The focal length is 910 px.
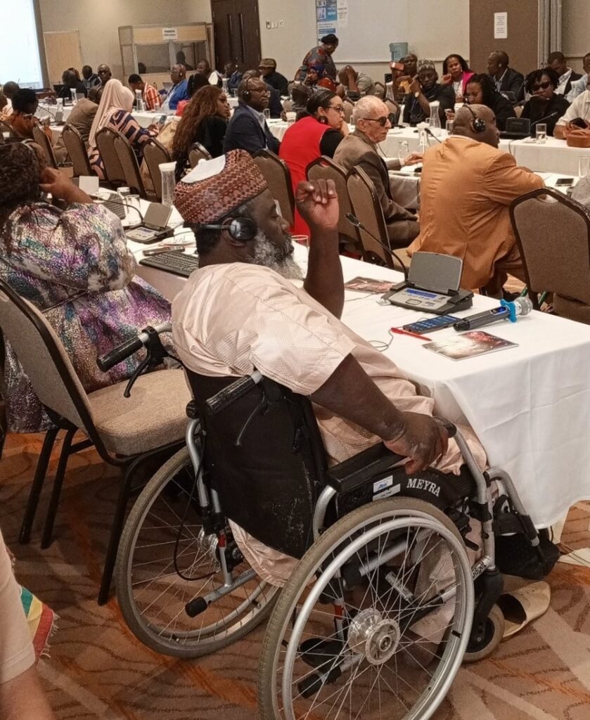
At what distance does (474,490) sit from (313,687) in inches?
21.0

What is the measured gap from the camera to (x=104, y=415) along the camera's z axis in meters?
2.53

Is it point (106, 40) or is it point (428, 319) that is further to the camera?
point (106, 40)

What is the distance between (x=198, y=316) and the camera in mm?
1721

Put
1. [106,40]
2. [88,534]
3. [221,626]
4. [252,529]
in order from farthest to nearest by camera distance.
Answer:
[106,40] → [88,534] → [221,626] → [252,529]

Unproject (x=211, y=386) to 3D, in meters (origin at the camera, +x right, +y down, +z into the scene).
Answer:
(-0.16, 0.05, 1.76)

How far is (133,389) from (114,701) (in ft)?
3.00

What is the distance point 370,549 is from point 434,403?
37 centimetres

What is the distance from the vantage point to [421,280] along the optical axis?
2.56m

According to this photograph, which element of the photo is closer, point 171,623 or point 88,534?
point 171,623

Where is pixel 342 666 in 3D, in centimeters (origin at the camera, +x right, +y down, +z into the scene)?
(10, 63, 188)

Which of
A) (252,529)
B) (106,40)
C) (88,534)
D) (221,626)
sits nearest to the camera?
(252,529)

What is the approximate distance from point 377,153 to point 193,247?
148cm

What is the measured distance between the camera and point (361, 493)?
5.82 ft

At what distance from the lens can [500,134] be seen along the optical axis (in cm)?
589

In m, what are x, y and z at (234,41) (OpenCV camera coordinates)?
(-1.09, -5.74, 16.44)

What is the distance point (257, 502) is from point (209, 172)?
0.71 meters

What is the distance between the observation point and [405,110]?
26.9ft

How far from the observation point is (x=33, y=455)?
354cm

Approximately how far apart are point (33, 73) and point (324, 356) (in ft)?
52.8

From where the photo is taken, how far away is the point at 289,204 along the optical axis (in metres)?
5.03

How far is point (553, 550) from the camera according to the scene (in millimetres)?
2184

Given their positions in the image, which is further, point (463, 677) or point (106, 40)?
point (106, 40)
